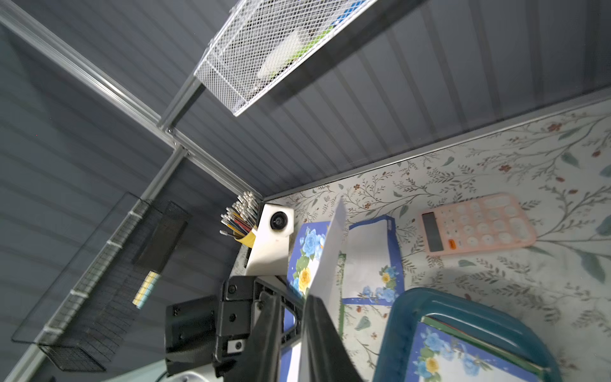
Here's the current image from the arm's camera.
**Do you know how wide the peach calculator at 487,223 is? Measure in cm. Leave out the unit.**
8.3

